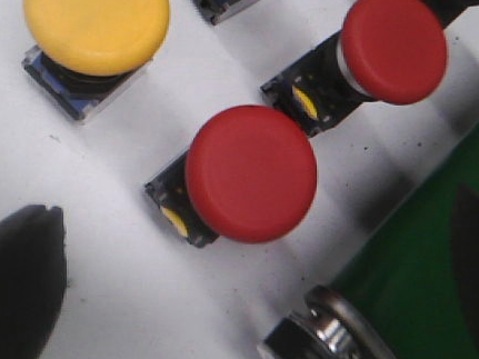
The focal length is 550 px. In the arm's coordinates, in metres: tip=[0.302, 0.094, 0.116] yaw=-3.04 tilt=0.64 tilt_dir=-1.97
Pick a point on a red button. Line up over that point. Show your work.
Red button: at (250, 165)
Where the gripper would land: (156, 247)
Error right in the image ~ 0.010 m
Error up in the image ~ 0.026 m
Image right, in the arm's axes = (cos(yaw), sin(yaw)) = (cos(-3.04), sin(-3.04)) = (-0.995, -0.101)
Image up, in the arm's axes = (-sin(yaw), cos(yaw)) = (0.101, -0.995)
Move = error right * image right + error up * image up = 0.010 * (-0.995, -0.101) + 0.026 * (0.101, -0.995) = (-0.007, -0.027) m
Target = tip + move = (0.302, 0.094) + (-0.007, -0.027) = (0.295, 0.067) m
Length of the move = sqrt((-0.007)**2 + (-0.027)**2) = 0.028 m
Lined up already (within 0.02 m)? 0.028 >= 0.02, so no
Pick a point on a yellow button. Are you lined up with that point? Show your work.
Yellow button: at (97, 9)
Where the gripper would land: (156, 247)
Error right in the image ~ -0.035 m
Error up in the image ~ 0.065 m
Image right, in the arm's axes = (cos(yaw), sin(yaw)) = (cos(-3.04), sin(-3.04)) = (-0.995, -0.101)
Image up, in the arm's axes = (-sin(yaw), cos(yaw)) = (0.101, -0.995)
Move = error right * image right + error up * image up = -0.035 * (-0.995, -0.101) + 0.065 * (0.101, -0.995) = (0.041, -0.061) m
Target = tip + move = (0.302, 0.094) + (0.041, -0.061) = (0.343, 0.033) m
Length of the move = sqrt(0.041**2 + (-0.061)**2) = 0.073 m
Lined up (within 0.02 m)? 0.073 >= 0.02, so no
